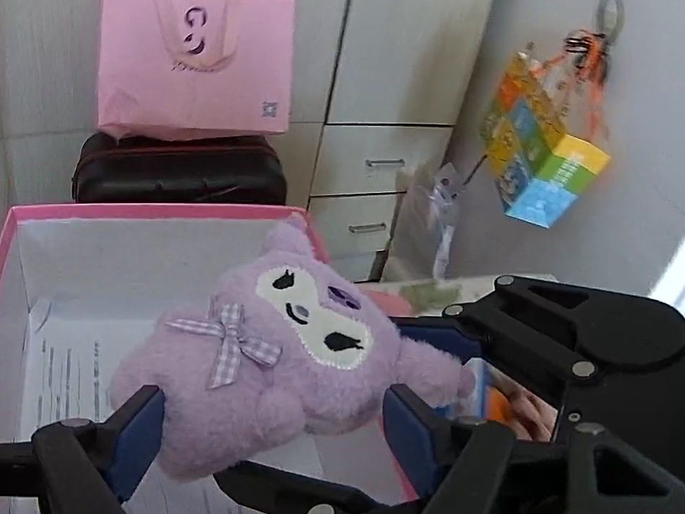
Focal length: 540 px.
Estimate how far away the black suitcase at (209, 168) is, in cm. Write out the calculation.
Actual span ≈ 34.4 cm
Edges: (76, 167), (283, 169)
Span in pixels = √((283 − 76)² + (169 − 167)²) = 207 px
Depth = focal length × actual span / span in pixels = 540 × 34.4 / 207 = 89.7 cm
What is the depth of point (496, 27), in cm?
102.5
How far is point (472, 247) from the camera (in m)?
1.176
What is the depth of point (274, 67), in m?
0.833
